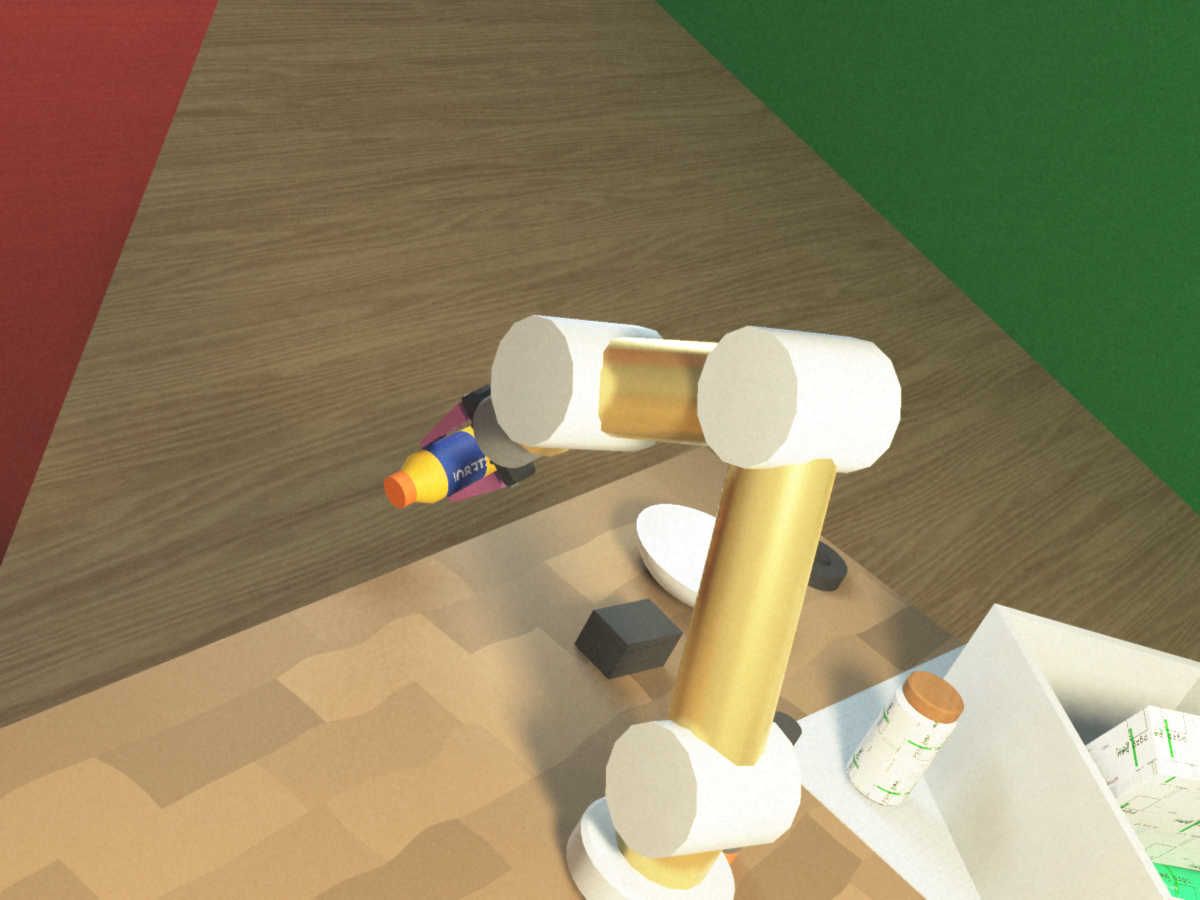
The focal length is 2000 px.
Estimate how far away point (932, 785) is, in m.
1.869
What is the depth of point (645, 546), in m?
1.933
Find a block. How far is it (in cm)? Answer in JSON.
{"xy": [628, 638], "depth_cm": 177.6}
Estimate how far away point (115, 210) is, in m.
2.266
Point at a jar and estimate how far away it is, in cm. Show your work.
Location: (905, 738)
Endpoints: (866, 797), (944, 680)
Span in pixels = √((944 - 866)² + (797 - 680)²) = 141 px
Physical span ≈ 12.7 cm
Depth = focal length · physical span / span in pixels = 2000 · 12.7 / 141 = 180.1 cm
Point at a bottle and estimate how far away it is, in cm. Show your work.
Location: (438, 470)
Endpoints: (424, 448), (448, 495)
Span in pixels = √((448 - 424)² + (495 - 448)²) = 53 px
Physical span ≈ 4.7 cm
Depth = focal length · physical span / span in pixels = 2000 · 4.7 / 53 = 177.4 cm
